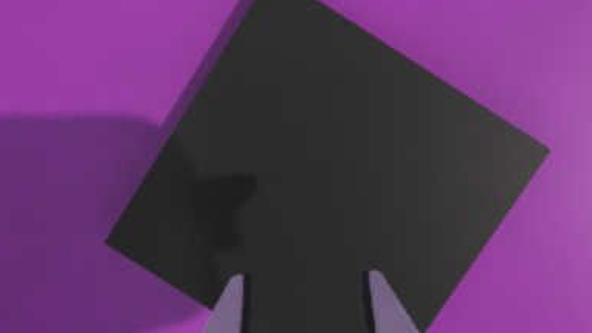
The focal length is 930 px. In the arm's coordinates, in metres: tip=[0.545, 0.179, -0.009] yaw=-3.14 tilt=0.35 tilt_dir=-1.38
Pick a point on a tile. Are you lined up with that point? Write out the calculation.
Tile: pixel (324, 185)
Going straight down, the gripper lands at: (317, 222)
Error right in the picture ≈ 0.002 m
Error up in the picture ≈ 0.009 m
Picture right, in the arm's axes = (cos(yaw), sin(yaw)) = (cos(-3.14), sin(-3.14)) = (-1.000, -0.002)
Picture up, in the arm's axes = (-sin(yaw), cos(yaw)) = (0.002, -1.000)
Move = error right × picture right + error up × picture up = 0.002 × (-1.000, -0.002) + 0.009 × (0.002, -1.000) = (-0.002, -0.009) m
Goal = tip + move = (0.545, 0.179) + (-0.002, -0.009) = (0.543, 0.170) m
Distance to move = √((-0.002)² + (-0.009)²) = 0.009 m
Lined up (within 0.02 m)? 0.009 < 0.02, so yes
